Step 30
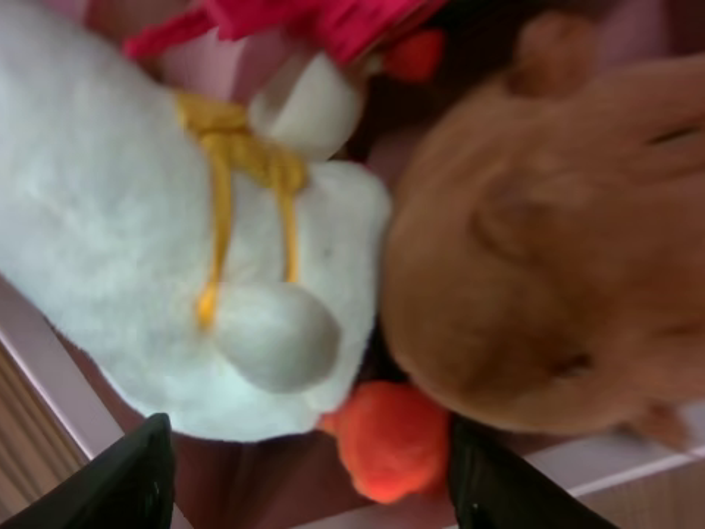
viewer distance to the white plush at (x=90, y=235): 3.0 inches.
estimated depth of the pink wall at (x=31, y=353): 3.8 inches.
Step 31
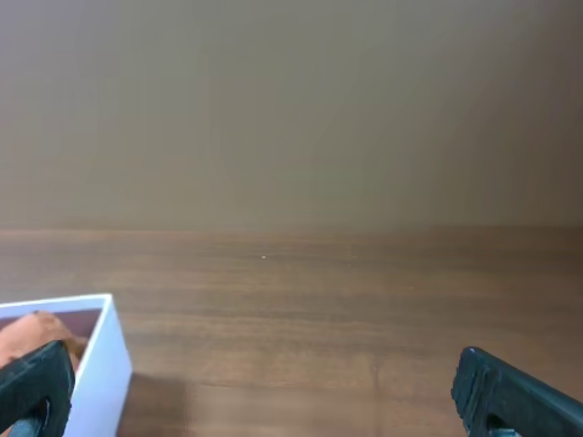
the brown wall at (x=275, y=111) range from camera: 22.5 inches.
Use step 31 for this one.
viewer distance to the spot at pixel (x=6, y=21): 20.6 inches.
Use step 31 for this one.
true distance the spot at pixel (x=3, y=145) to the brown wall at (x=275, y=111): 17.7 inches.
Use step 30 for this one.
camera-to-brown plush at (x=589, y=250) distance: 3.4 inches.
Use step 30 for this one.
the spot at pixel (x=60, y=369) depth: 4.0 inches.
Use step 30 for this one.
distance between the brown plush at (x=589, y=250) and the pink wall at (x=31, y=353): 4.4 inches.
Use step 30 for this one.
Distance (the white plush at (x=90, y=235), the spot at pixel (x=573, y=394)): 3.6 inches.
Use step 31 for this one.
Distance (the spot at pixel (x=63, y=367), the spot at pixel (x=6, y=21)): 25.0 inches.
